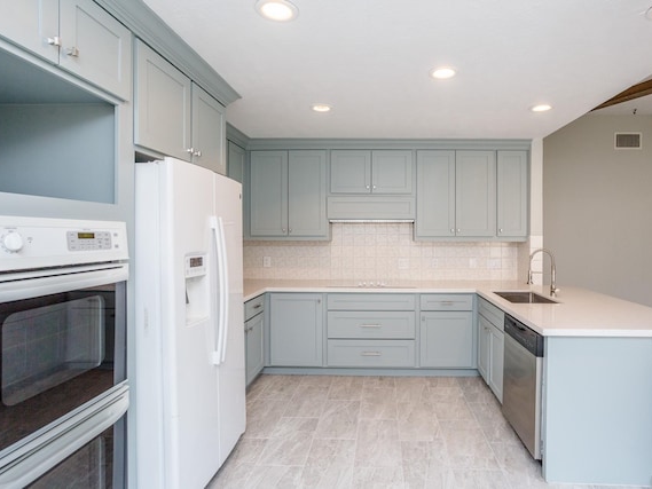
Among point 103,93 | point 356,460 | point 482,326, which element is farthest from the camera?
point 482,326

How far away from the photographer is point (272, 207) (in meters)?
4.03

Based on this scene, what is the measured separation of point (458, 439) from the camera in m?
2.58

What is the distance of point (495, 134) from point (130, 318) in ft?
11.4

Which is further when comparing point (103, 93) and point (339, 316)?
point (339, 316)

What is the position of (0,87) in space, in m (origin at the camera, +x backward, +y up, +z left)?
(-1.43, 0.57, 1.19)

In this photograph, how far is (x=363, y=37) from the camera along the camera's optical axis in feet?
6.15

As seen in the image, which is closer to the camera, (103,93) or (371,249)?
(103,93)

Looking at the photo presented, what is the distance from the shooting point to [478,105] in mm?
2847

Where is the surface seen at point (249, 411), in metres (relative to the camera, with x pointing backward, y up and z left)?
(-3.03, -1.32, 0.60)

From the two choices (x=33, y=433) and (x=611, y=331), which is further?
(x=611, y=331)

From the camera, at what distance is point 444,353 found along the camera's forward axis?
12.0ft

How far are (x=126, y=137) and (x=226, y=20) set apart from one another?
2.29ft

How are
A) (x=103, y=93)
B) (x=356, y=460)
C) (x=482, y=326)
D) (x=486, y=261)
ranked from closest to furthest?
(x=103, y=93)
(x=356, y=460)
(x=482, y=326)
(x=486, y=261)

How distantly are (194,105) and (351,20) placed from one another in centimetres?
100

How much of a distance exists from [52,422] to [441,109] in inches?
115

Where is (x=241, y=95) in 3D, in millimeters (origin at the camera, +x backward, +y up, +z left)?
(-2690, 1039, 589)

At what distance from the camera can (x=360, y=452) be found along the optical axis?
2.44 metres

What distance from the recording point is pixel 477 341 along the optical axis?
142 inches

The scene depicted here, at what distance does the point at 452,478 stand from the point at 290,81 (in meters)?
2.57

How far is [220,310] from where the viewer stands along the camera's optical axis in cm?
207

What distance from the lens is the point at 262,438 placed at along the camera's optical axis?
2.64 m

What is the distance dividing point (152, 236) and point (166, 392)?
681mm
